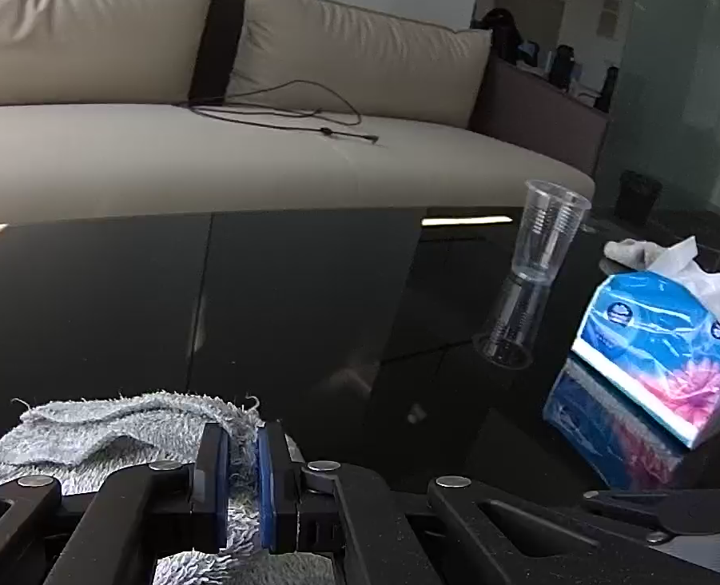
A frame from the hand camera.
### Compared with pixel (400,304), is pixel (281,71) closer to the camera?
no

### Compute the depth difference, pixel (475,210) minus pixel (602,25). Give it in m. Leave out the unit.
-4.56

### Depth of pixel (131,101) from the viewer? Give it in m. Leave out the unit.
1.21

